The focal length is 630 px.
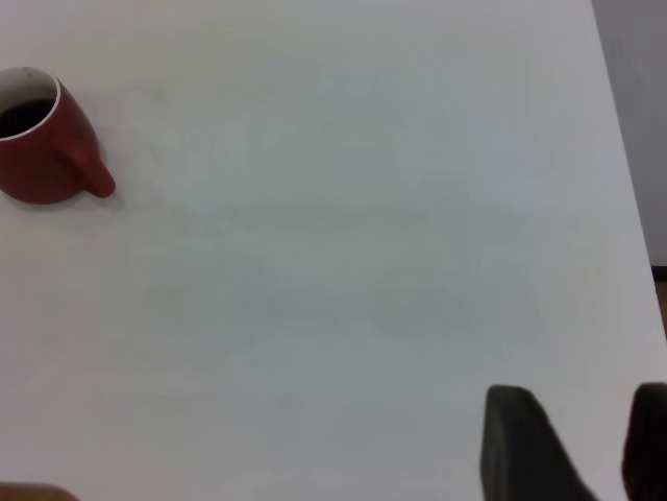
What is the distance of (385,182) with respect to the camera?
581mm

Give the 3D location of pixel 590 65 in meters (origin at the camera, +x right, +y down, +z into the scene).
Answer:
(0.268, -0.195, 0.654)

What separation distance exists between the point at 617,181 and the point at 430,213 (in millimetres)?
176

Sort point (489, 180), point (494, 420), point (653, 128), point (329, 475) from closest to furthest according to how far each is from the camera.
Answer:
point (494, 420) → point (329, 475) → point (489, 180) → point (653, 128)

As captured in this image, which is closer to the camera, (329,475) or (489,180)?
(329,475)

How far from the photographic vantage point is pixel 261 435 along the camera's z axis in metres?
0.469

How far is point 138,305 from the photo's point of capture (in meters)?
0.519

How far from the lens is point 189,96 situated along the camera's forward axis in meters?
0.628

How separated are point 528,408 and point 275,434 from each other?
14.92 inches

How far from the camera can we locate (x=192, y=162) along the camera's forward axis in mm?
590

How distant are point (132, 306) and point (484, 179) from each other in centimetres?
32.9

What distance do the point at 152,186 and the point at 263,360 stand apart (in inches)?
7.78

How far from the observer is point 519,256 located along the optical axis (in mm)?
545

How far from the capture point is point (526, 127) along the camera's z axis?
614 mm

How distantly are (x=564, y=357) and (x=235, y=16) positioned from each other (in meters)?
0.477

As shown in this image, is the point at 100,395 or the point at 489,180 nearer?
the point at 100,395

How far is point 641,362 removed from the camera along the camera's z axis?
0.501 m

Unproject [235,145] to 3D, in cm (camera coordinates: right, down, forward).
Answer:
(-8.8, -10.4, 60.0)

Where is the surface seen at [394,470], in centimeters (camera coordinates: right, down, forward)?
(4.8, 15.4, 45.9)

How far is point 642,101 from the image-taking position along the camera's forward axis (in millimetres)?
839

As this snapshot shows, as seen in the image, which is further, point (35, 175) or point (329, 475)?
point (35, 175)

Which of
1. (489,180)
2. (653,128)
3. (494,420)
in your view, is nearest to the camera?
(494,420)

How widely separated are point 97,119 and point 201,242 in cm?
17.5
